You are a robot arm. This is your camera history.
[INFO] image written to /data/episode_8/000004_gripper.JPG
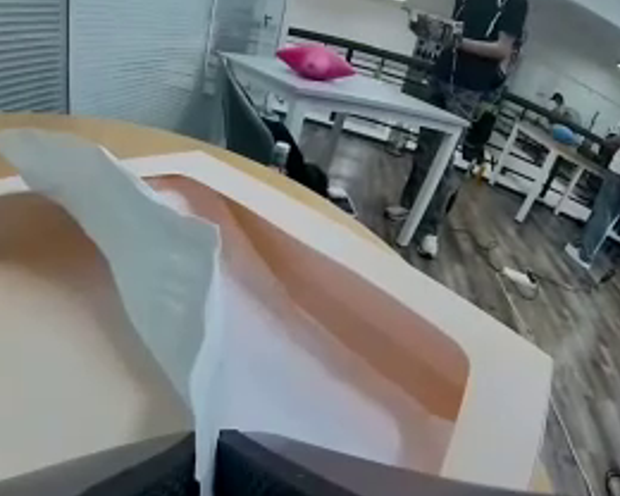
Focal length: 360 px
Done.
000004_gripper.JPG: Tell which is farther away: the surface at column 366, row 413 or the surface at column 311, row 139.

surface at column 311, row 139

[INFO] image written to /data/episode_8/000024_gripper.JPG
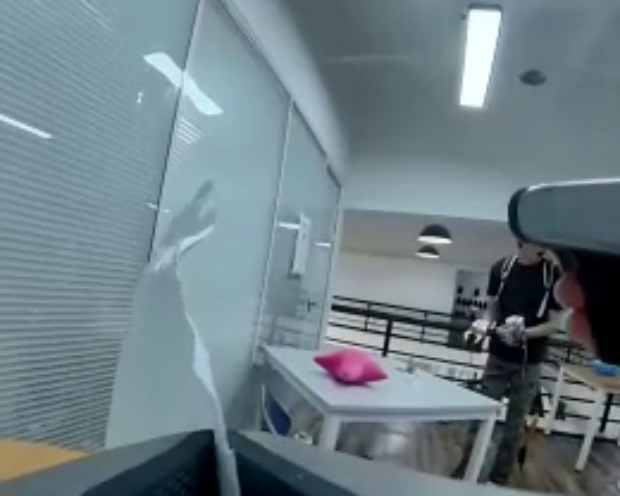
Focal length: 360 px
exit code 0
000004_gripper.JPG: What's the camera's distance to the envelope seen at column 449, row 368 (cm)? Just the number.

19.4

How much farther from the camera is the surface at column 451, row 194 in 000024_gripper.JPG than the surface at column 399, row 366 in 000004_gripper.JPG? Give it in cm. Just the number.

427.4

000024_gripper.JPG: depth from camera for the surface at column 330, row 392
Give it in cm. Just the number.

157.0

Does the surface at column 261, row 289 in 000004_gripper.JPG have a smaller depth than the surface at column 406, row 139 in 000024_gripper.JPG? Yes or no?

yes

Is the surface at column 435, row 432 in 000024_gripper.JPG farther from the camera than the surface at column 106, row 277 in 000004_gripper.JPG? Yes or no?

yes

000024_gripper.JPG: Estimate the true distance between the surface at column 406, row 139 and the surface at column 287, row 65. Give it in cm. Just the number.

261.2

